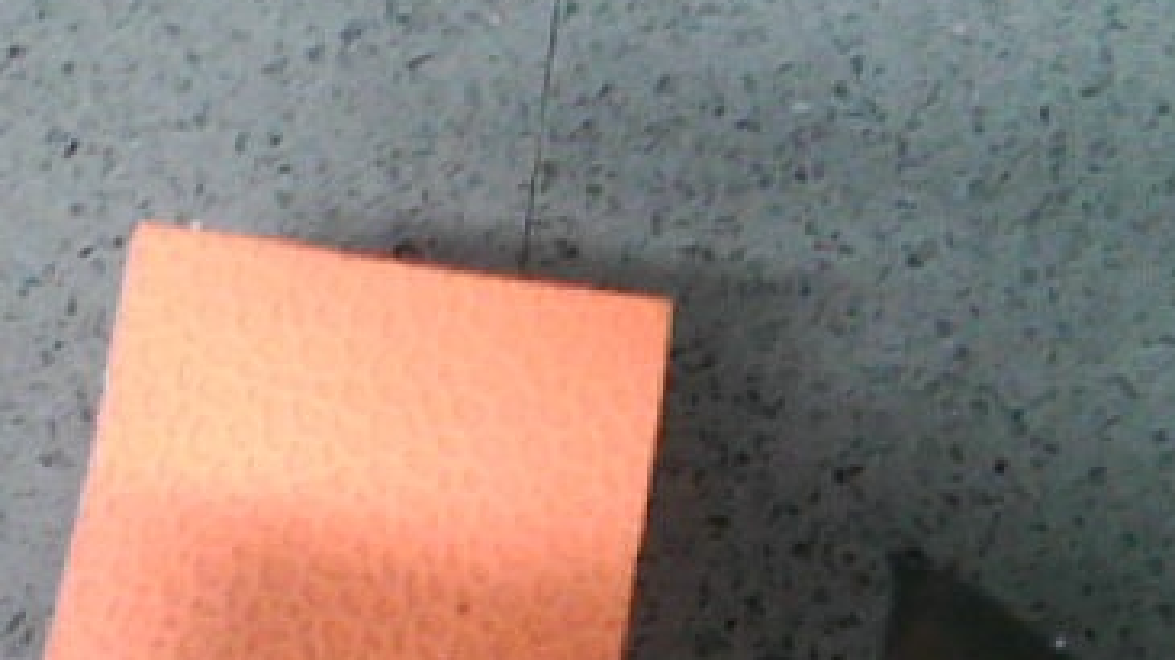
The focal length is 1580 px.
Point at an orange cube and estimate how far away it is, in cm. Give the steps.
Position in the image: (355, 568)
Endpoints: (84, 505), (631, 588)
Span in the image = √((631 - 84)² + (588 - 505)²) = 553 px
True span ≈ 5.9 cm
Distance = focal length · true span / span in the image = 1580 · 5.9 / 553 = 16.9 cm
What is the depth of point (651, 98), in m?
0.24
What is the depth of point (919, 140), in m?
0.24
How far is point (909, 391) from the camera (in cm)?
23.0
